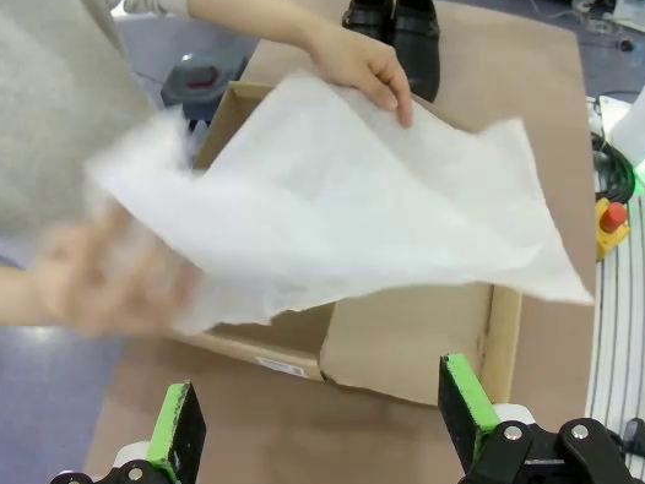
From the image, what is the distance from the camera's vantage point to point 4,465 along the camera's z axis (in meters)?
1.37

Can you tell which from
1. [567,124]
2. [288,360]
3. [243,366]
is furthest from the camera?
[567,124]

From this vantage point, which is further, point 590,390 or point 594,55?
point 594,55

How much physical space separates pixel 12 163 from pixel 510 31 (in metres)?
0.84

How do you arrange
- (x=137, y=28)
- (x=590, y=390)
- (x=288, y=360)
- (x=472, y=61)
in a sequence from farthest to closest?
(x=137, y=28) → (x=472, y=61) → (x=590, y=390) → (x=288, y=360)

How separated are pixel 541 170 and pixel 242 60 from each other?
3.703ft

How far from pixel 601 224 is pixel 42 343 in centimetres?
193.1

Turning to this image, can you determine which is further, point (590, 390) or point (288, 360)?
point (590, 390)

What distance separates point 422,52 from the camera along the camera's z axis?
63.8 cm

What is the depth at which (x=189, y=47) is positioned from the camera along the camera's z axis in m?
2.06

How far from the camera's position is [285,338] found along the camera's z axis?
0.54m

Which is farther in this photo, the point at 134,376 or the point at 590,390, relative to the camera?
the point at 590,390

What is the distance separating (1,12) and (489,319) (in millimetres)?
654

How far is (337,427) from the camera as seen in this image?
1.603 feet

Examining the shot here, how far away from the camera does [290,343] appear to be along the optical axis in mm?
532

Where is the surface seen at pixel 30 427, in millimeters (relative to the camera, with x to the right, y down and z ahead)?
(-1185, 763, 1431)

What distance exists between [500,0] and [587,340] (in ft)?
7.18

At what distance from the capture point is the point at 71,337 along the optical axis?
1572 mm

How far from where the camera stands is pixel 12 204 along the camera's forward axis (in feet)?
1.42

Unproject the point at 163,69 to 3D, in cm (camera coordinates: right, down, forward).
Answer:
(-79.0, -86.3, 201.7)

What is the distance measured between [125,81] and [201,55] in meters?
1.03

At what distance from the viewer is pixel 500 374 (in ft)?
1.52

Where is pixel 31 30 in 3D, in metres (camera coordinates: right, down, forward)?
(-0.310, -0.226, 0.365)
